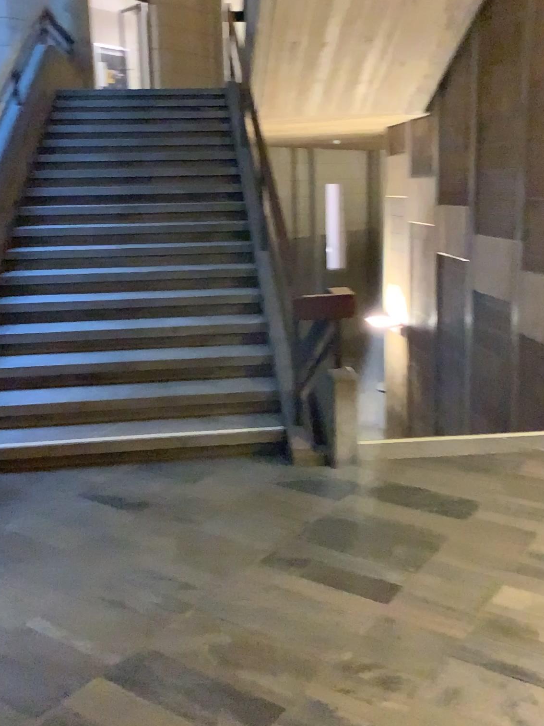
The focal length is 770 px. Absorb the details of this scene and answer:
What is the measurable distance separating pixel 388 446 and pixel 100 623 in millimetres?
2206

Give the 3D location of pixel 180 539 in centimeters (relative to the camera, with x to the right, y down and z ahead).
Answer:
(-40, 77, 340)

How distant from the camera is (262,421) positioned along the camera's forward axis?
15.1 feet

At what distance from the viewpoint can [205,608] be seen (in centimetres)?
286

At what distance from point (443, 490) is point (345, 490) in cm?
48

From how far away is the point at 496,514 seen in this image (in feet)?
11.6

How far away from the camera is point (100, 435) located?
440 centimetres

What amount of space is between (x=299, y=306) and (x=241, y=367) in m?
0.95

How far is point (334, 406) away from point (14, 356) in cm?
214

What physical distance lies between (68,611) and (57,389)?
209 centimetres

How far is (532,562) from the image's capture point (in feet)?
10.2

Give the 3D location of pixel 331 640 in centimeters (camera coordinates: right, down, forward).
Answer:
(20, 93, 264)

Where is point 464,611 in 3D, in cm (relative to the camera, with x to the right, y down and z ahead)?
(68, 88, 277)

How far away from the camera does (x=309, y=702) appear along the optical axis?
2.34 meters

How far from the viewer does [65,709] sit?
2.34 metres

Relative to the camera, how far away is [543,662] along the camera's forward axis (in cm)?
248

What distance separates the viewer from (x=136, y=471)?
4210mm
